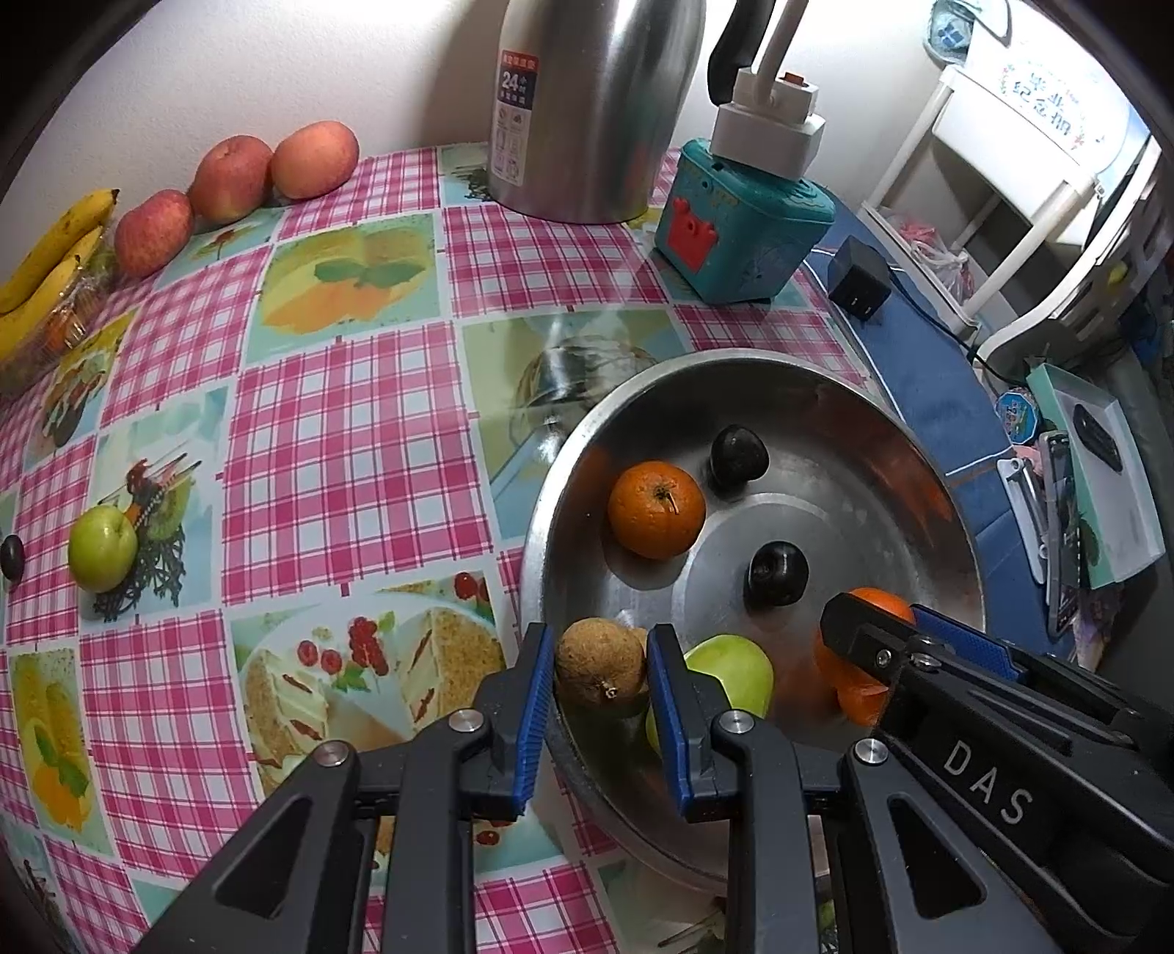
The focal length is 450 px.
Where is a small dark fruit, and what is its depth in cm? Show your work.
Location: (739, 459)
Edge pixels: (723, 430), (748, 481)
Size in the image = sqrt((748 - 723)**2 + (481 - 430)**2) = 57 px
Physical size ~ 2.4 cm
Distance = focal length * physical size / size in the image = 450 * 2.4 / 57 = 18.9 cm
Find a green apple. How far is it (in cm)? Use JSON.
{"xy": [739, 664], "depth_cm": 13.8}
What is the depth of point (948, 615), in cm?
18.1
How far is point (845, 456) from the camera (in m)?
0.211
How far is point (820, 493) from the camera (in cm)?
20.8
